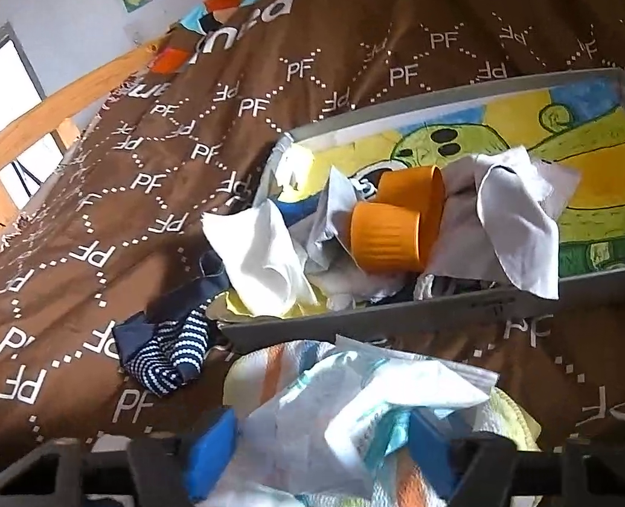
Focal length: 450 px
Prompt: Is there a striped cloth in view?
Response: Yes

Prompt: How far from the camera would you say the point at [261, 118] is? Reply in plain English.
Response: Looking through the camera, the point at [261, 118] is about 472 millimeters away.

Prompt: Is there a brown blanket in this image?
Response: Yes

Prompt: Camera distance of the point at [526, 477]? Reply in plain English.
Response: In this image, the depth of the point at [526, 477] is roughly 70 millimeters.

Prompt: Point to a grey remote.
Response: This photo doesn't show any grey remote.

